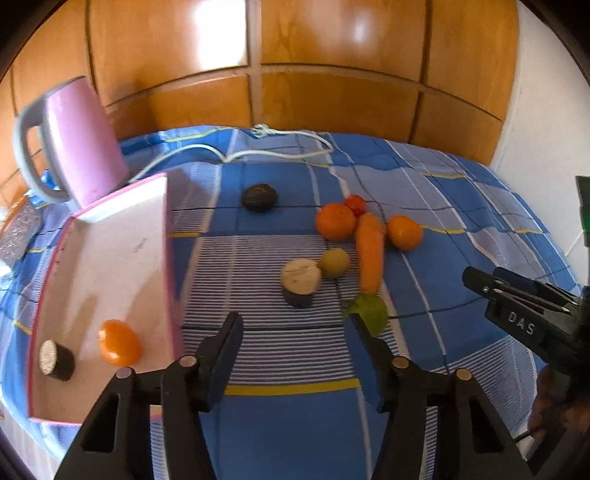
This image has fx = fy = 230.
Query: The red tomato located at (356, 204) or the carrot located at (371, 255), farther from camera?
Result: red tomato
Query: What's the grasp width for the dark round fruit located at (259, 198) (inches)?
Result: 1.7
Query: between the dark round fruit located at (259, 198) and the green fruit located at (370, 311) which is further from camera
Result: dark round fruit
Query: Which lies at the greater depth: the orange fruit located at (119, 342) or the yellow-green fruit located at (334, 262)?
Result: yellow-green fruit
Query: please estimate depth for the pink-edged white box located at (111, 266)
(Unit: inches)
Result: 7.7
